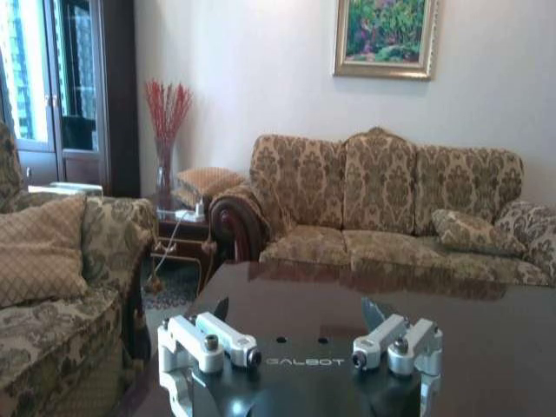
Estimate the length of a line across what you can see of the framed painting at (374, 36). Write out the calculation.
Physical size: about 79.1 cm
Edge pixels: (336, 35), (435, 40)
Size in the image = sqrt((435 - 336)^2 + (40 - 35)^2) = 99 px
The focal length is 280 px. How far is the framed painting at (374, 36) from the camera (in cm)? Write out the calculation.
Distance = focal length * physical size / size in the image = 280 * 79.1 / 99 = 223.7 cm
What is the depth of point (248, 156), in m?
2.584
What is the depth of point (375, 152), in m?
2.198
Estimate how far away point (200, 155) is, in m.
2.630
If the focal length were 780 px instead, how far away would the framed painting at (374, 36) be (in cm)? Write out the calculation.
Distance = focal length * physical size / size in the image = 780 * 79.1 / 99 = 623.2 cm
